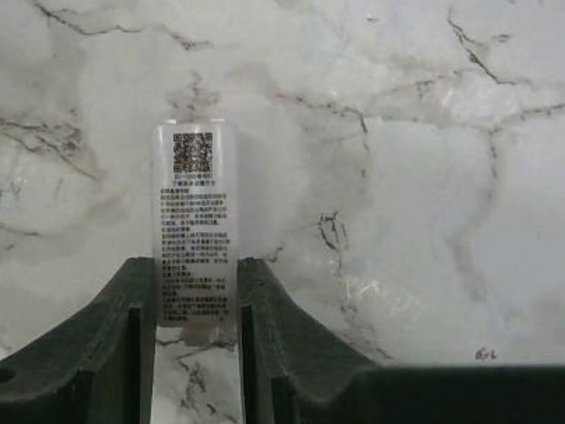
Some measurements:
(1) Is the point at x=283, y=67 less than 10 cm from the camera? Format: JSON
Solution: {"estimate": false}
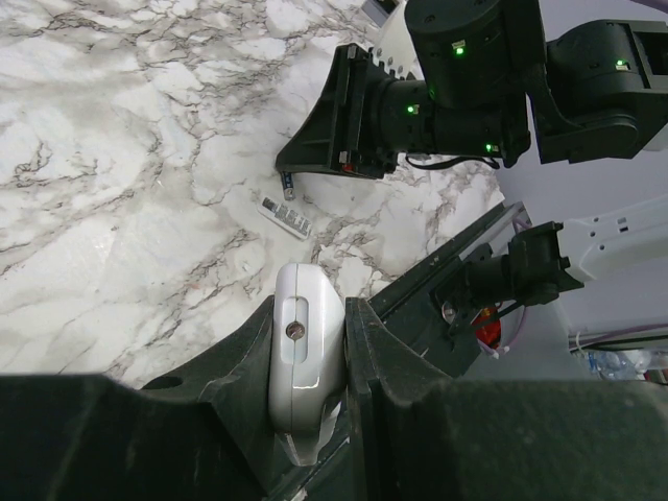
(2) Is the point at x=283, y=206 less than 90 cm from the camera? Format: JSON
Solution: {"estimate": true}
